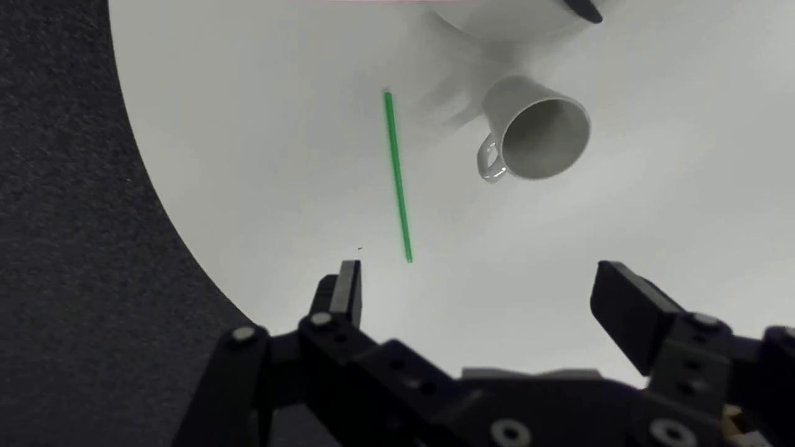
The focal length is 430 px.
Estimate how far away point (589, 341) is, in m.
0.76
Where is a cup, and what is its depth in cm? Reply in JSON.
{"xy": [539, 121], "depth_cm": 47.0}
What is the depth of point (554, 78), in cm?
47.6
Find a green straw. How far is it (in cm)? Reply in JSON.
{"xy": [387, 95], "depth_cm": 47.5}
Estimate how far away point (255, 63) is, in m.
0.45
